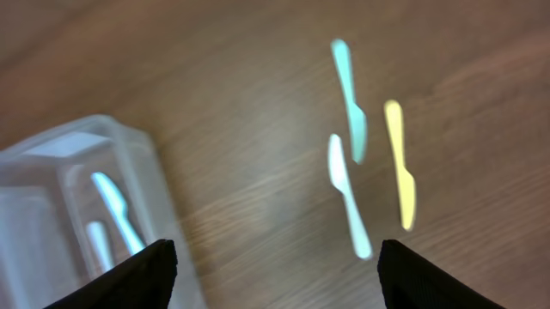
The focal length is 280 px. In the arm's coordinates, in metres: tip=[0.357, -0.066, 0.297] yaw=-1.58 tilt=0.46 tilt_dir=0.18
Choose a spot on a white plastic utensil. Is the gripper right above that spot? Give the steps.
White plastic utensil: at (337, 160)
Going straight down, the gripper lands at: (293, 183)
Offset right in the picture ≈ 0.062 m
Offset up in the picture ≈ 0.034 m
Picture right, in the arm's axes = (cos(yaw), sin(yaw)) = (cos(-1.58), sin(-1.58)) = (-0.009, -1.000)
Picture up, in the arm's axes = (-sin(yaw), cos(yaw)) = (1.000, -0.009)
Move = offset right * picture right + offset up * picture up = 0.062 * (-0.009, -1.000) + 0.034 * (1.000, -0.009) = (0.033, -0.062) m
Target = tip + move = (0.357, -0.066) + (0.033, -0.062) = (0.390, -0.128) m
Length of the move = sqrt(0.033^2 + (-0.062)^2) = 0.070 m
Lined up (within 0.02 m)? 0.070 >= 0.02, so no
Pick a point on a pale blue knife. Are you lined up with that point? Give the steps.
Pale blue knife: at (340, 51)
Going straight down, the gripper lands at: (293, 183)
Offset right in the picture ≈ 0.067 m
Offset up in the picture ≈ 0.191 m
Picture right, in the arm's axes = (cos(yaw), sin(yaw)) = (cos(-1.58), sin(-1.58)) = (-0.009, -1.000)
Picture up, in the arm's axes = (-sin(yaw), cos(yaw)) = (1.000, -0.009)
Move = offset right * picture right + offset up * picture up = 0.067 * (-0.009, -1.000) + 0.191 * (1.000, -0.009) = (0.190, -0.069) m
Target = tip + move = (0.357, -0.066) + (0.190, -0.069) = (0.547, -0.135) m
Length of the move = sqrt(0.190^2 + (-0.069)^2) = 0.202 m
Lined up (within 0.02 m)? 0.202 >= 0.02, so no
